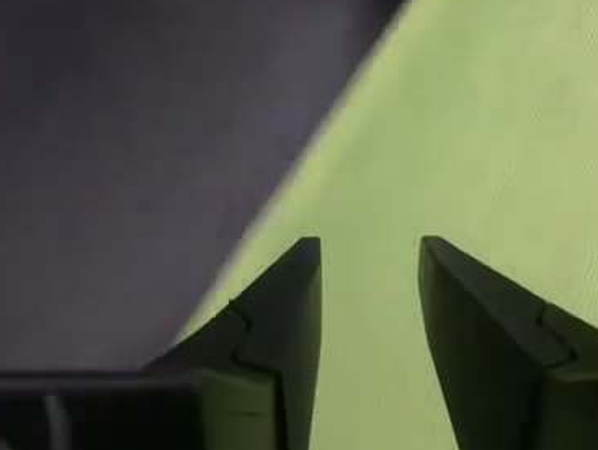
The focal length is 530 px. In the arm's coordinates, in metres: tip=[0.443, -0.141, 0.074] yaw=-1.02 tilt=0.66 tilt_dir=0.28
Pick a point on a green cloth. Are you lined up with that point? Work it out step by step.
Green cloth: pixel (539, 135)
Spot straight below the gripper: (307, 289)
Offset right in the image ~ 0.094 m
Offset up in the image ~ 0.062 m
Image right, in the arm's axes = (cos(yaw), sin(yaw)) = (cos(-1.02), sin(-1.02)) = (0.523, -0.852)
Image up, in the arm's axes = (-sin(yaw), cos(yaw)) = (0.852, 0.523)
Move = offset right * image right + offset up * image up = 0.094 * (0.523, -0.852) + 0.062 * (0.852, 0.523) = (0.102, -0.048) m
New position = tip + move = (0.443, -0.141) + (0.102, -0.048) = (0.545, -0.189) m
Distance to move = sqrt(0.102**2 + (-0.048)**2) = 0.113 m
Lined up (within 0.02 m)? 0.113 >= 0.02, so no
